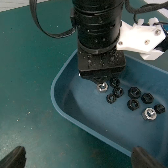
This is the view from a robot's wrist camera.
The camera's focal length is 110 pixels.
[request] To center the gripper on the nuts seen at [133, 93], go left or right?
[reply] Right.
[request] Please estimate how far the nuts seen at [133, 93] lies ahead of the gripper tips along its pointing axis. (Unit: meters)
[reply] 0.172 m.
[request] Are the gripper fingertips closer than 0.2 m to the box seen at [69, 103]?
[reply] Yes.
